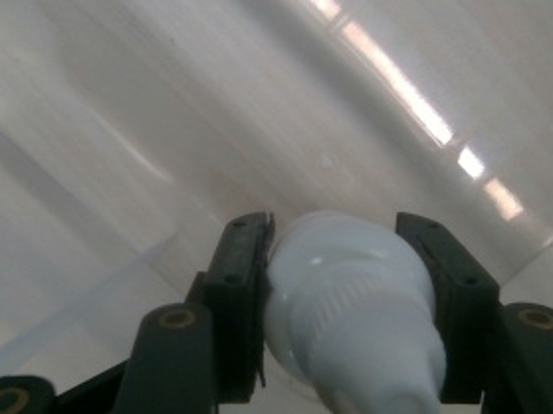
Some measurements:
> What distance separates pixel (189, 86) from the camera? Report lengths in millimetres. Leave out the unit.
140
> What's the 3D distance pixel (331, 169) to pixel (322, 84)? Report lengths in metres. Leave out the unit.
0.027
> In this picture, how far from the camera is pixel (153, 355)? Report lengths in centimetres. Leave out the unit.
6.2
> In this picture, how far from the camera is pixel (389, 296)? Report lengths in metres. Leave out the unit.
0.066
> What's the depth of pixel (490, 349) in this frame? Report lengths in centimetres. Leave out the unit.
7.1
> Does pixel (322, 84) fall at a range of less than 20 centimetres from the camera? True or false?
True.
